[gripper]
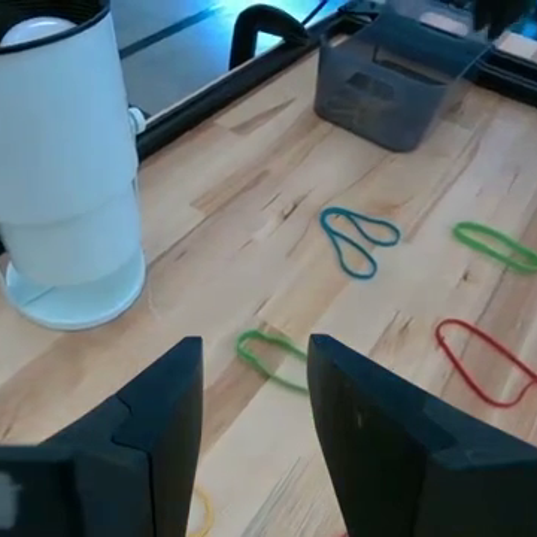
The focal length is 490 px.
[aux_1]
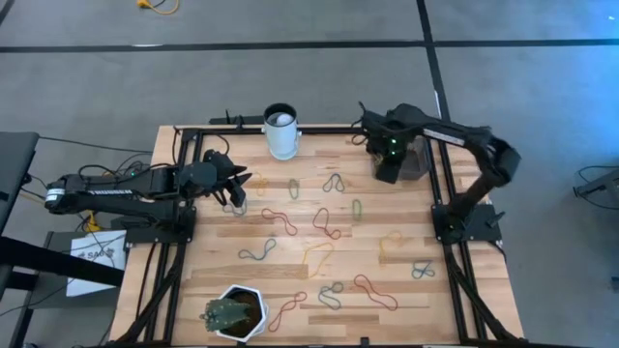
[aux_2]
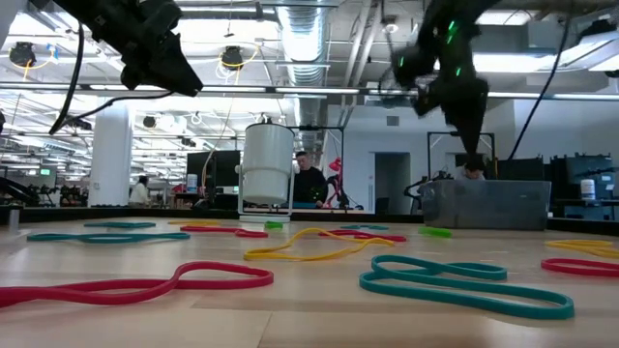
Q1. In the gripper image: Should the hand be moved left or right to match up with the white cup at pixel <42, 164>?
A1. left

